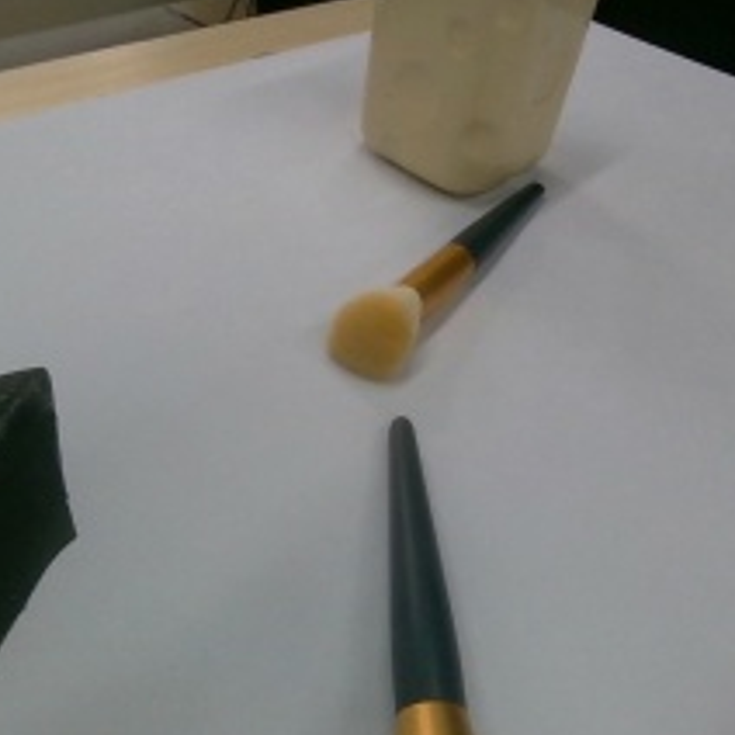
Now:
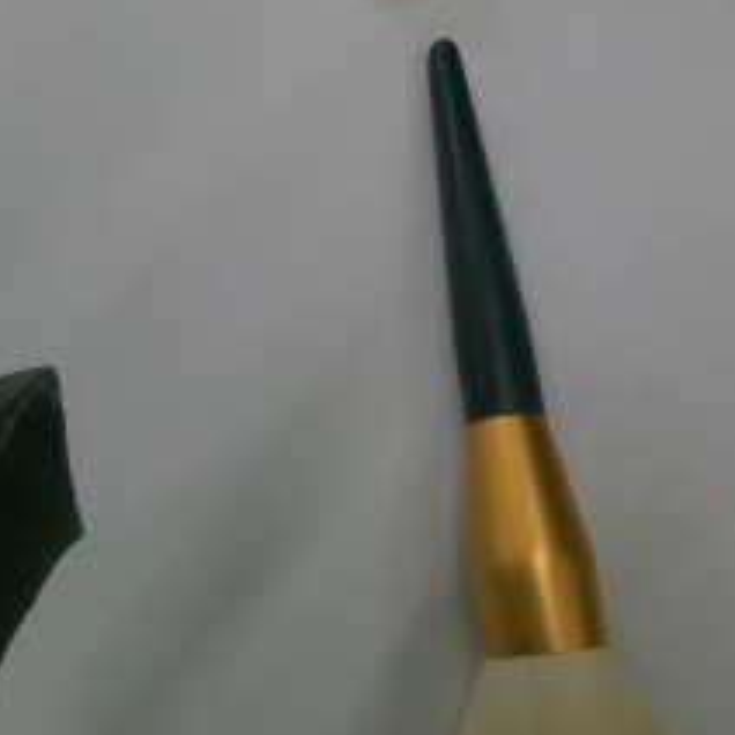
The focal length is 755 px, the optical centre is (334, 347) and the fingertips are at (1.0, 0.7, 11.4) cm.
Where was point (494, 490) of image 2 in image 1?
out of view
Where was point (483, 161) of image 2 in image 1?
[426, 503]
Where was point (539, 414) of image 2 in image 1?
[459, 705]
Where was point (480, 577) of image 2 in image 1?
out of view
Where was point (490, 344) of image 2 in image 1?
[421, 642]
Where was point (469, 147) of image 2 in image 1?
[414, 489]
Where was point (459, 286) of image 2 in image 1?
[399, 597]
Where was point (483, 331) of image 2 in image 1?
[416, 634]
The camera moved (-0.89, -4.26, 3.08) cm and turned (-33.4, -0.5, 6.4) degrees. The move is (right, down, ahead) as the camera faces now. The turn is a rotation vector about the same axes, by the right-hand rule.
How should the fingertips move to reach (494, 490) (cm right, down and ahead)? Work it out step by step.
In image 1: out of view, so can't triangulate
Depth ≈ 14.9 cm
Right of the camera = (x - centre x) * depth / focal length = (494 - 334) * 14.9 / 755 = 3.2 cm
Down from the camera = (y - centre y) * depth / focal length = (490 - 347) * 14.9 / 755 = 2.8 cm
From the fingertips = (right, down, depth) - fingertips = (3.2, 2.8, 14.9) - (1.0, 0.7, 11.4) = (2.2, 2.1, 3.5) cm
Between the fingers? no
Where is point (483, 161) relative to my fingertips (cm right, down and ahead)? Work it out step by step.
In image 1: (426, 503)
Lens distortion: small
Without the rotation = (426, 503) rotated by (33.4, 0.5, -6.4) degrees = (430, 34)
Shift in y = 34 - 161 = -127 px
Pixels from centre = 34 - 347 = -313 px
Depth = (focal length * move down - pixels from centre * move ahead) / shift = (755 * (-4.26) - (-313) * 3.08) / (-127) = (-3216.3 - (-964.04)) / (-127) = -2252.26 / (-127) = 17.7 cm
Right of the camera = (x - centre x) * depth / focal length = (483 - 334) * 17.7 / 755 = 3.5 cm
Down from the camera = (y - centre y) * depth / focal length = (161 - 347) * 17.7 / 755 = -4.4 cm
From the fingertips = (right, down, depth) - fingertips = (3.5, -4.4, 17.7) - (1.0, 0.7, 11.4) = (2.5, -5.1, 6.3) cm
Between the fingers? no
